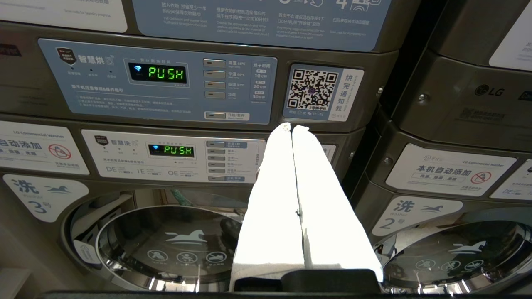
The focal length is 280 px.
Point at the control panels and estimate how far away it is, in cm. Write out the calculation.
Location: (158, 80)
Edges: (54, 75), (272, 93)
Apparent size = √((272 − 54)² + (93 − 75)²) = 219 px
Real size ≈ 28.0 cm
Depth = focal length × real size ÷ apparent size = 280 × 28.0 ÷ 219 = 35.8 cm
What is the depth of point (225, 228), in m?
0.631
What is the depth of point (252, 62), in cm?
34.2
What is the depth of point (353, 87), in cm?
38.6
